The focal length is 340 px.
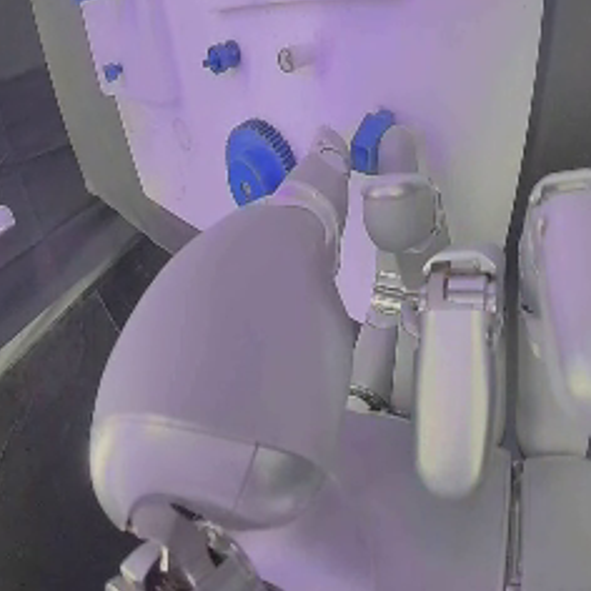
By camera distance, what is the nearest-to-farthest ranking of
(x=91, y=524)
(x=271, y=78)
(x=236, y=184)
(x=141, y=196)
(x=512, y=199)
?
(x=512, y=199) → (x=271, y=78) → (x=236, y=184) → (x=141, y=196) → (x=91, y=524)

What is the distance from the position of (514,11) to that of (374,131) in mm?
65

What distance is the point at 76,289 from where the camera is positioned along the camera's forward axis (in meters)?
1.22

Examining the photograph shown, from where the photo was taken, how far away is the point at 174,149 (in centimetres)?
28.3

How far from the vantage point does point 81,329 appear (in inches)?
41.20

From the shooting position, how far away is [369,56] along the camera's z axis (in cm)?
12.2

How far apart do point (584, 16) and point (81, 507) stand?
98.2 centimetres

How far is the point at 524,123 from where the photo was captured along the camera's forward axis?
9.6 cm

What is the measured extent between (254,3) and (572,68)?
0.464ft

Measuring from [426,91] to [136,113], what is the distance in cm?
29.6

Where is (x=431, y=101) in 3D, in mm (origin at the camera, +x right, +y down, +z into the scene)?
(54, -60, 115)

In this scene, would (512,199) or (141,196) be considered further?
(141,196)

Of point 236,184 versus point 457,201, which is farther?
point 236,184

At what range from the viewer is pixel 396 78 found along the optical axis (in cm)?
12.0

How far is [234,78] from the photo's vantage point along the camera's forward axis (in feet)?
0.61

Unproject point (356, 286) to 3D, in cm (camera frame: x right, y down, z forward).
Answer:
(3.8, -0.4, 21.0)

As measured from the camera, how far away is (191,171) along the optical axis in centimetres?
28.1

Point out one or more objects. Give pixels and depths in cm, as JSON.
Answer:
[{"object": "gear", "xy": [259, 154], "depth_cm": 18.4}]
